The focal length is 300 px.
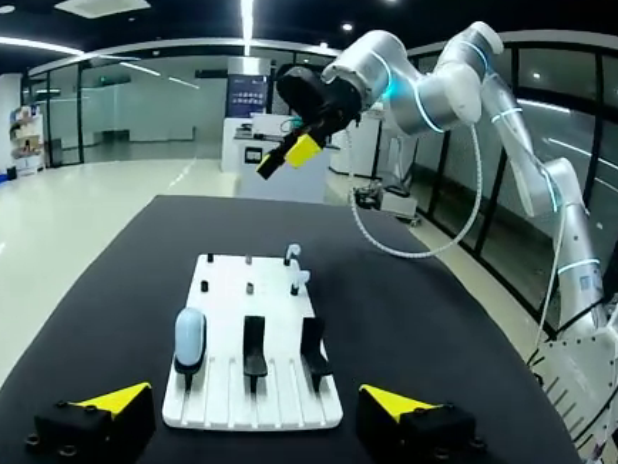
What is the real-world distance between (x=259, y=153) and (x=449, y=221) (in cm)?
227.6

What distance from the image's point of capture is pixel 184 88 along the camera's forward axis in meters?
4.394

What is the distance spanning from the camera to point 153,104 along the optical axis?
433.4cm

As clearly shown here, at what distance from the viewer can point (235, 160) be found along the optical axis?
157.11 inches

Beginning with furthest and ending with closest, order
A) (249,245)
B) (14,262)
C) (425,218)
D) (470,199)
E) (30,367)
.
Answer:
(425,218) → (470,199) → (14,262) → (249,245) → (30,367)

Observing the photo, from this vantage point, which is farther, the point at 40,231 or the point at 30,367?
the point at 40,231

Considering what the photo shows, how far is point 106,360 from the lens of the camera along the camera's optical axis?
0.755 ft

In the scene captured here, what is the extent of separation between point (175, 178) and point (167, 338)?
363.9cm

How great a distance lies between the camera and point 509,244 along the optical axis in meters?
2.371

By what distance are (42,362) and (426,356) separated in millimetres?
444

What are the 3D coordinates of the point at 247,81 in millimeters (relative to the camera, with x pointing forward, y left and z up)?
(3885, 800, 2197)

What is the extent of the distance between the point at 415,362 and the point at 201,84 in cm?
527.5

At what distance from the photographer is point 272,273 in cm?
43.7

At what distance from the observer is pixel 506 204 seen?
96.19 inches

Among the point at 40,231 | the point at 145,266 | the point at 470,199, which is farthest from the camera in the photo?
the point at 470,199

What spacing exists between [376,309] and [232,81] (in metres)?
4.301

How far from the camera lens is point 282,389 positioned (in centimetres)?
24.4

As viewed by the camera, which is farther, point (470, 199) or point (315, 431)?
point (470, 199)

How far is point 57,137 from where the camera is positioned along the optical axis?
394.1 cm

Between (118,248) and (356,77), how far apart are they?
1.603 feet

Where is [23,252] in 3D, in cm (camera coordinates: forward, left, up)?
(153.6, 218.2, -5.0)

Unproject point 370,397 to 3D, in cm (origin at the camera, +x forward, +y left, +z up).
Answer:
(8.8, -2.3, -5.4)

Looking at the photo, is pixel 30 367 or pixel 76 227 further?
pixel 76 227
